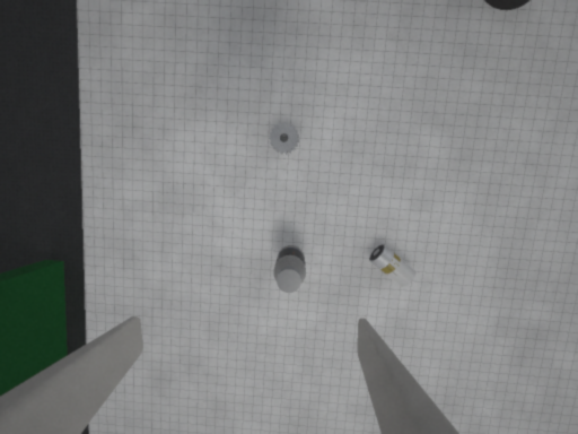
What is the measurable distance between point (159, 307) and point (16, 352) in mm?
1280

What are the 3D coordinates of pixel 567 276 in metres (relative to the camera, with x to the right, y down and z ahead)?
(0.429, 0.091, 0.417)

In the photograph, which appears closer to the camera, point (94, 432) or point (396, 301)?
point (396, 301)

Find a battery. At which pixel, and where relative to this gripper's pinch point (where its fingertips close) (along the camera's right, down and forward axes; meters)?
(392,266), offset (0.166, 0.023, 0.280)

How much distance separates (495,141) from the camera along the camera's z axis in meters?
0.396

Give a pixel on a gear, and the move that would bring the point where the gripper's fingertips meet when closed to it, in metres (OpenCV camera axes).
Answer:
(282,132), offset (0.008, -0.168, 0.275)

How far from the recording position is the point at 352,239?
42.1cm

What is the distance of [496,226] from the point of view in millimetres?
411

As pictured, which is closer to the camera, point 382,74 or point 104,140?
point 382,74

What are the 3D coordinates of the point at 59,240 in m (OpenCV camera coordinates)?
(-1.161, 0.117, 1.367)

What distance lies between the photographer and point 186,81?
400 mm

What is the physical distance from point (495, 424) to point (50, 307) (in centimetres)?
174.2

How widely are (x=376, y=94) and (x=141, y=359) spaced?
1.865ft

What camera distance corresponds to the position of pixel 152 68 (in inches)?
15.71

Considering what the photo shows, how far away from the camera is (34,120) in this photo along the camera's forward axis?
4.253 feet

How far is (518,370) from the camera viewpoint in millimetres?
439

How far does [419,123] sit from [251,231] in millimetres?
298

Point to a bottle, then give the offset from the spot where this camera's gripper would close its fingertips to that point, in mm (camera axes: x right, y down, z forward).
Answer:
(289, 268), offset (17, 15, 220)

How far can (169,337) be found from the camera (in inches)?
17.79

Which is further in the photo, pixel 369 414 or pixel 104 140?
pixel 369 414
